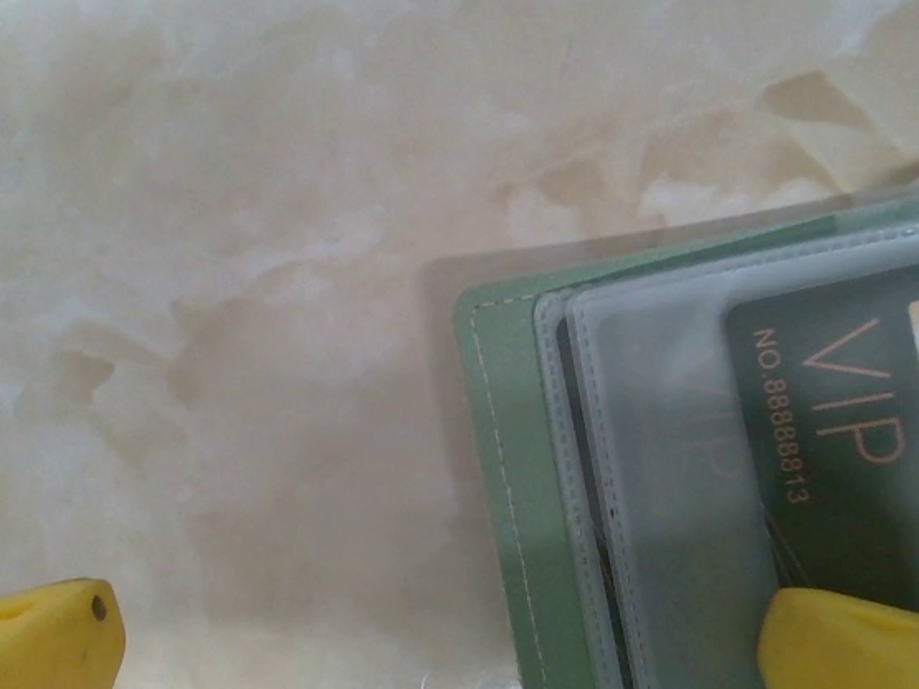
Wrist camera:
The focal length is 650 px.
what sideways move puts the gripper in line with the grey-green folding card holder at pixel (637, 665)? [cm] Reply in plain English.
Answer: The lateral offset of the grey-green folding card holder at pixel (637, 665) from the gripper fingertips is 2.9 cm right.
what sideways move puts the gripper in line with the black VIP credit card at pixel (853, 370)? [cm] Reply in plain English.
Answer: The lateral offset of the black VIP credit card at pixel (853, 370) from the gripper fingertips is 5.6 cm right.
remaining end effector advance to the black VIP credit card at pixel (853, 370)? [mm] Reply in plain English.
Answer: The approach-axis offset between the TCP and the black VIP credit card at pixel (853, 370) is 10 mm.
